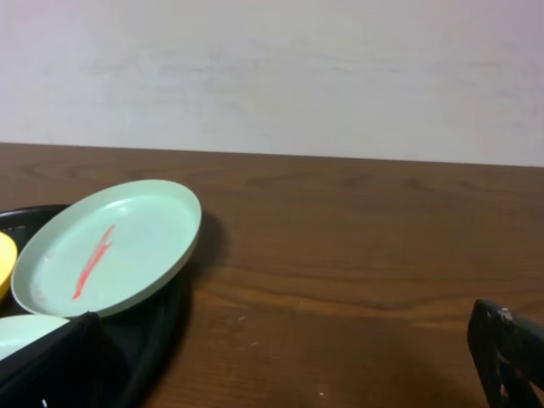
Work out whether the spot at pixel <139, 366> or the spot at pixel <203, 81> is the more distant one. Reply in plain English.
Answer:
The spot at pixel <203, 81> is deeper.
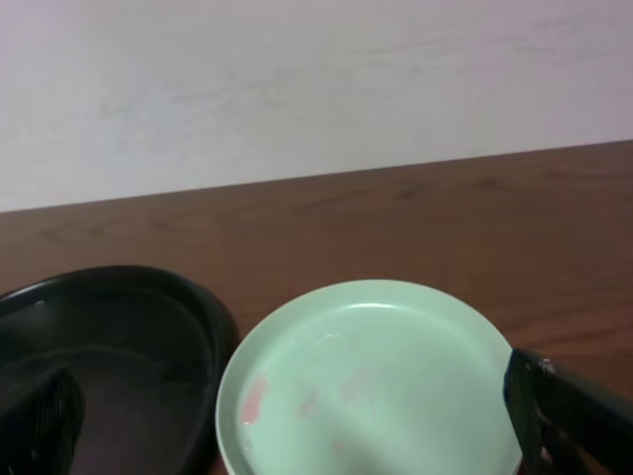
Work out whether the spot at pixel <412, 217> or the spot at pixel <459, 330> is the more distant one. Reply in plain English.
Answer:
The spot at pixel <412, 217> is deeper.
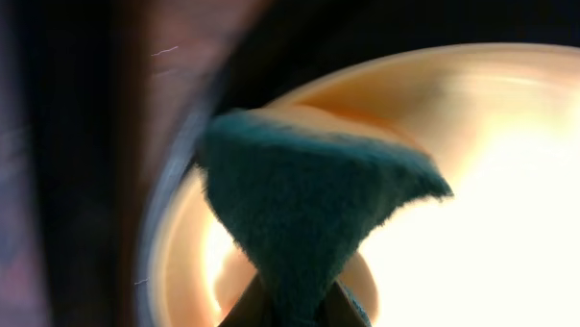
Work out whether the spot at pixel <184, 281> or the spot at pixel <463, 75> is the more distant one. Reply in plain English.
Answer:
The spot at pixel <184, 281> is deeper.
